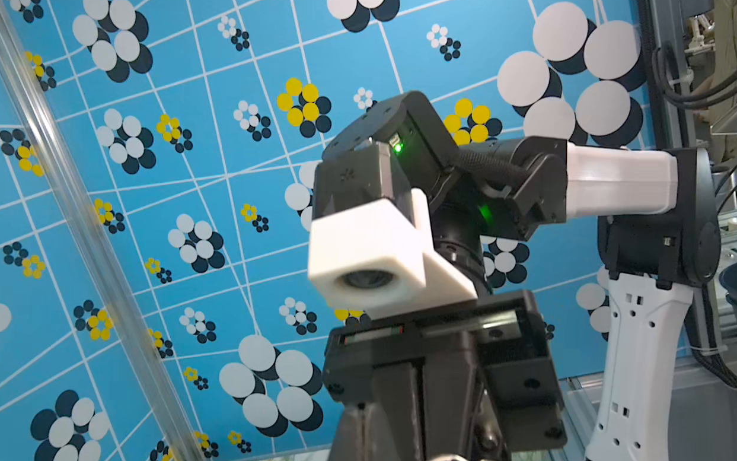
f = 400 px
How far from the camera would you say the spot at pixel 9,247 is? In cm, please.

It's 61.9 cm away.

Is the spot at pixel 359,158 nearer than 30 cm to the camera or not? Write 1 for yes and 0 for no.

1

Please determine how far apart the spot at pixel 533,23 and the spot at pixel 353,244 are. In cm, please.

The distance is about 62.6 cm.

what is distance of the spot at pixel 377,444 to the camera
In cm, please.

Looks like 8.2 cm.

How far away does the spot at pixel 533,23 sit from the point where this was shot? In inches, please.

Estimated at 23.9 in.

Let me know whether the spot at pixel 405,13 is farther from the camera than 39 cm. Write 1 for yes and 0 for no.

1

